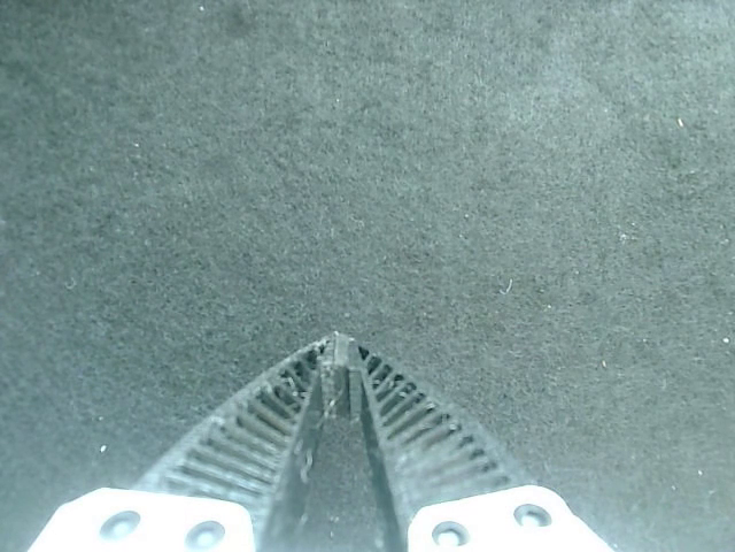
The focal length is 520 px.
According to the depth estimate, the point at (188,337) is 138 mm from the camera.
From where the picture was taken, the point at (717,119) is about 148 mm away.
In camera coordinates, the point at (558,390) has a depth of 137 mm.
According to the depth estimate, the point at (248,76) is 148 mm from the camera.
